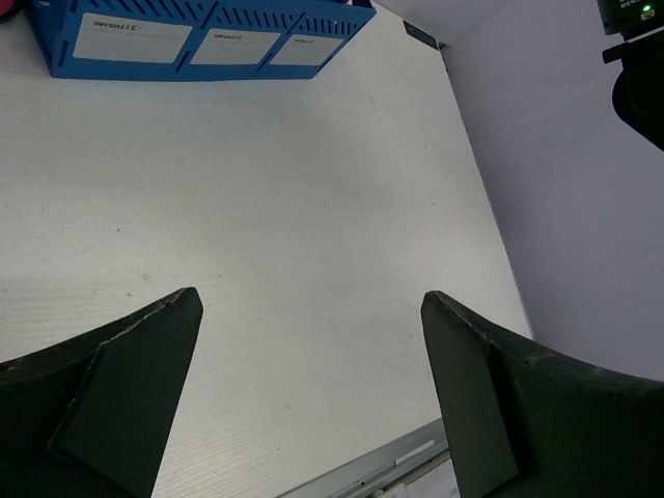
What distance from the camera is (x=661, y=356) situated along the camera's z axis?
647 mm

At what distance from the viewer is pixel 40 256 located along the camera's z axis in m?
0.296

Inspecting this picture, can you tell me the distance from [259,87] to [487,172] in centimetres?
55.9

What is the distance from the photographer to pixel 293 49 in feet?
1.435

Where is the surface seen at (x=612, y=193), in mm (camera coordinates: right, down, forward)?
(494, -102, 689)

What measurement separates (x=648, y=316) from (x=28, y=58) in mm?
879

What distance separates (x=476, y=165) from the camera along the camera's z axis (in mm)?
793

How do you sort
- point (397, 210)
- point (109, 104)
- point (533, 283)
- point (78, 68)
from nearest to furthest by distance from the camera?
1. point (78, 68)
2. point (109, 104)
3. point (397, 210)
4. point (533, 283)

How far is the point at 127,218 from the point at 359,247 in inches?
10.70

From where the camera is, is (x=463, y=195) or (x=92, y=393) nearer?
(x=92, y=393)

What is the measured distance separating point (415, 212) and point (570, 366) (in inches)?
21.66

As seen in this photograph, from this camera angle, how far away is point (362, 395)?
447 millimetres

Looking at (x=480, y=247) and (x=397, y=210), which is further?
(x=480, y=247)

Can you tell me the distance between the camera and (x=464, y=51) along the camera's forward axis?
888mm

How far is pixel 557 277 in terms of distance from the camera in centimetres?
75.5

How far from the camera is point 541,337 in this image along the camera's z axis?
0.778 m

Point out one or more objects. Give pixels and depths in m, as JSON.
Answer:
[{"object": "desk", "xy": [292, 187], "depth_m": 0.471}]

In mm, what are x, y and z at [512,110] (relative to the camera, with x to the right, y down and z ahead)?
(378, -287, 813)
